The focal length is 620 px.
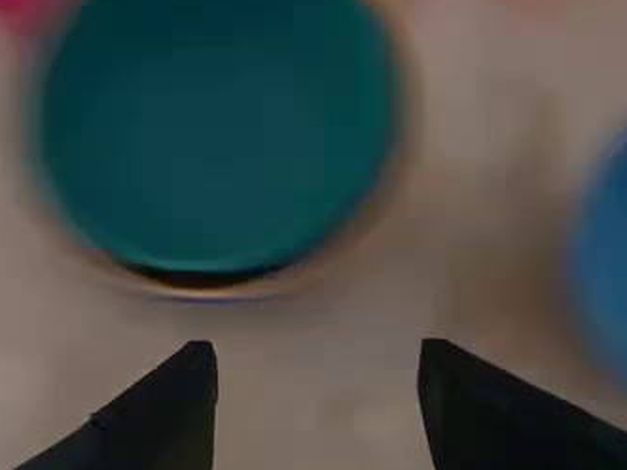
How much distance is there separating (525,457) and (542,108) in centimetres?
30.5

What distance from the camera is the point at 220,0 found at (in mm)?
266

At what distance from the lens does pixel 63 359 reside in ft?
0.934

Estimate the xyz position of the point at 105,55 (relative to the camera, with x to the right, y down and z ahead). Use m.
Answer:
(-0.089, -0.076, 0.257)

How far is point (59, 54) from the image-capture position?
24.6 centimetres

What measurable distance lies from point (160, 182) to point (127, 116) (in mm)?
34

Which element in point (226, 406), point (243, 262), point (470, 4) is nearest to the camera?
point (243, 262)

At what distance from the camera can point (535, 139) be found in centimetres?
34.0

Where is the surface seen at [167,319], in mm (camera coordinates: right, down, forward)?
(-72, 41, 295)

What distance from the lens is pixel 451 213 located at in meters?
0.323

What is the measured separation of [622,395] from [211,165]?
0.736 ft

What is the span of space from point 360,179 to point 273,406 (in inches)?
4.64

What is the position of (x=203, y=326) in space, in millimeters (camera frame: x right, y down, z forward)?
(-54, 45, 295)

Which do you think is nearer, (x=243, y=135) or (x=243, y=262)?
(x=243, y=262)

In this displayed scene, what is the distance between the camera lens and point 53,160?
23.8 cm

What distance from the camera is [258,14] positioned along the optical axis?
0.267m

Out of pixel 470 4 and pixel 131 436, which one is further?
pixel 470 4

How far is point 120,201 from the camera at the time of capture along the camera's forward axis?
0.242 meters

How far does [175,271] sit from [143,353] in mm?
78

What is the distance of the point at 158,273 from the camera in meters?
0.235

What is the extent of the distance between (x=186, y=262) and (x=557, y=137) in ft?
0.719

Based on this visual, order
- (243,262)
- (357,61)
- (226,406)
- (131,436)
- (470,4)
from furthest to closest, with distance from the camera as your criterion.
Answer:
(470,4)
(226,406)
(357,61)
(243,262)
(131,436)

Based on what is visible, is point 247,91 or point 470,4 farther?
point 470,4
